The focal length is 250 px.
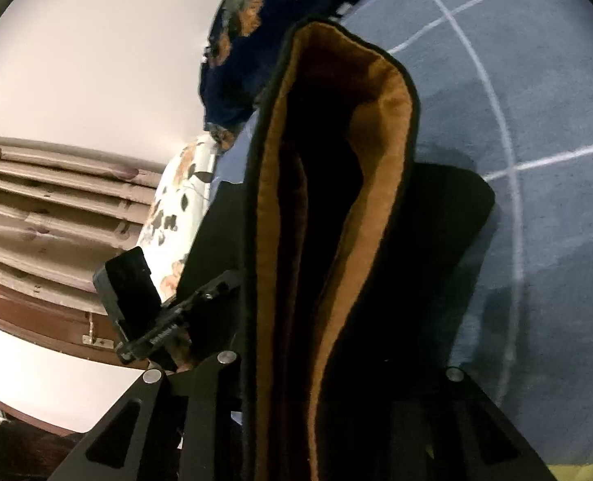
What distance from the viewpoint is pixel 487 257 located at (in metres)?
0.075

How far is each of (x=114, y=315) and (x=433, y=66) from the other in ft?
1.137

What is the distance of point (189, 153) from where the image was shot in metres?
0.739

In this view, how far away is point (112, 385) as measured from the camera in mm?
816

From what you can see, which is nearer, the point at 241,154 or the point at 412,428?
the point at 412,428

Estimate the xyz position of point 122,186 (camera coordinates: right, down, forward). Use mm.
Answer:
(-791, -249, 918)

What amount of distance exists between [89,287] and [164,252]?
536 mm

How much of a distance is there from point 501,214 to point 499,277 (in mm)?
24

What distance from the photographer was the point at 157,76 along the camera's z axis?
1.688 feet

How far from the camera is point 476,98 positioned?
3.26 inches

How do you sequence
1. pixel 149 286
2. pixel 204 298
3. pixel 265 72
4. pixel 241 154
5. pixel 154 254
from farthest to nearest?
pixel 154 254 → pixel 241 154 → pixel 265 72 → pixel 149 286 → pixel 204 298

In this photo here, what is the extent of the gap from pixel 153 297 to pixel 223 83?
37.0 cm

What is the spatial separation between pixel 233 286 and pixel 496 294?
20.4cm

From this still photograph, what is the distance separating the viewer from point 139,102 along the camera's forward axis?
614mm

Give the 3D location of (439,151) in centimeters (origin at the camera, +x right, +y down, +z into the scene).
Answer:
(6.9, -4.4, 10.2)

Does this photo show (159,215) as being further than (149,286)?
Yes

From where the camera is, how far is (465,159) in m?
0.089

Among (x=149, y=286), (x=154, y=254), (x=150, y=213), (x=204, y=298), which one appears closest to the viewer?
(x=204, y=298)

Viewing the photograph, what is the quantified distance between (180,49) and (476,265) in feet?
2.294

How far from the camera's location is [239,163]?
0.431 m

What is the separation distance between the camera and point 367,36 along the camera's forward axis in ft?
0.540

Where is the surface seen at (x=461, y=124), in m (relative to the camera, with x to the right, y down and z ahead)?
(0.079, -0.056, 0.091)

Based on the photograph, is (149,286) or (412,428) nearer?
(412,428)
